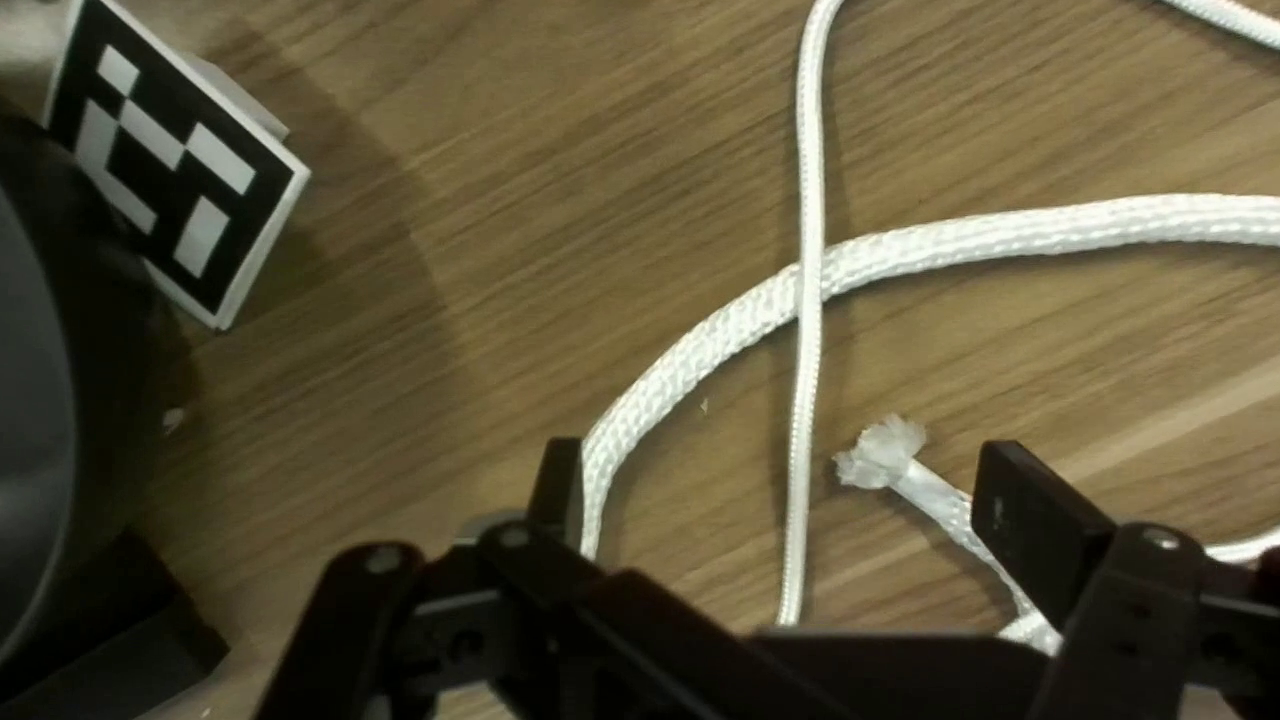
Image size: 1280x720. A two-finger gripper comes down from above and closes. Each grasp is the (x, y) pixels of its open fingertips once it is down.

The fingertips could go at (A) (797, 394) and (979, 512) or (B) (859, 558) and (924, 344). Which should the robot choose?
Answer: B

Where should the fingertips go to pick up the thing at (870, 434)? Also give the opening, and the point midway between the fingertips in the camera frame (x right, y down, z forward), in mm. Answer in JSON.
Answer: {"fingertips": [[845, 538], [948, 367]], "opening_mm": 64, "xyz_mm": [80, 29, 232]}

